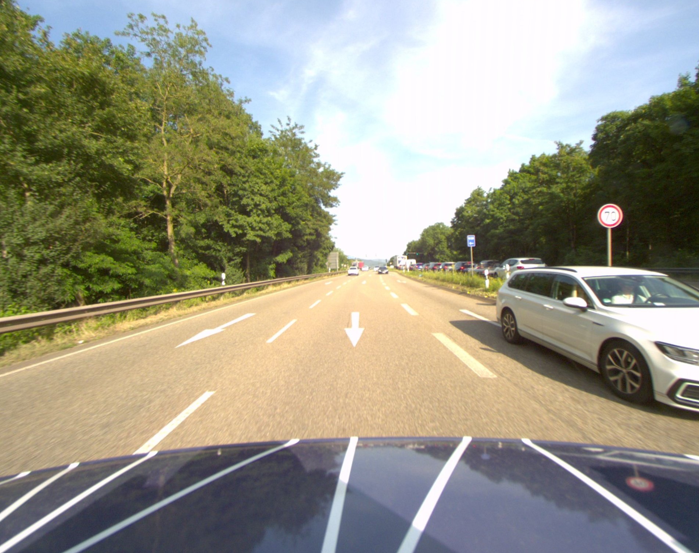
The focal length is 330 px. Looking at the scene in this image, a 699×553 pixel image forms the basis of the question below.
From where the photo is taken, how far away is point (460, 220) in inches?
2896

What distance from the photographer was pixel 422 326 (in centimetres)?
904

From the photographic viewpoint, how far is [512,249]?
55.8 metres

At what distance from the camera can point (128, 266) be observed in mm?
21986

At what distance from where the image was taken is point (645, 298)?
501cm

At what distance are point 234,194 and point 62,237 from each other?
45.1ft

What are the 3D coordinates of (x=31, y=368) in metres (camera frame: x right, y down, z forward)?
(-5.72, 1.64, 6.16)

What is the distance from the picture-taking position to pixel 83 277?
19982mm

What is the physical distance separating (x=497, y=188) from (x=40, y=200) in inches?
2327

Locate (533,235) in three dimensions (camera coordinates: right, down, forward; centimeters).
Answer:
(2178, -485, 3909)

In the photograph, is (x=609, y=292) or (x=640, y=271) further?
(x=640, y=271)

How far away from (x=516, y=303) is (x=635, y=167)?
2786cm

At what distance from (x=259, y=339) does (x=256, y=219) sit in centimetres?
1649

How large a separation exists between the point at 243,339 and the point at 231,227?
16.0 meters

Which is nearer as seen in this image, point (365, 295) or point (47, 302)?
point (47, 302)

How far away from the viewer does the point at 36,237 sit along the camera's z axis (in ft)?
29.2

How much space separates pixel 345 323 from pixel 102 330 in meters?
6.25

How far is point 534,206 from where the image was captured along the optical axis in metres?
40.3

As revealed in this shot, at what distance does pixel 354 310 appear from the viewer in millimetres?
12743

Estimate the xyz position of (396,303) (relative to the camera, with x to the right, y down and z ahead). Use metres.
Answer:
(2.07, 1.16, 14.55)

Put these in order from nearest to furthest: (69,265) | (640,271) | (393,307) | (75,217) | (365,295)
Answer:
1. (75,217)
2. (69,265)
3. (393,307)
4. (365,295)
5. (640,271)

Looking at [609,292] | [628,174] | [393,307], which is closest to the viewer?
[609,292]

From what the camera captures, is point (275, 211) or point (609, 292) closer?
point (609, 292)
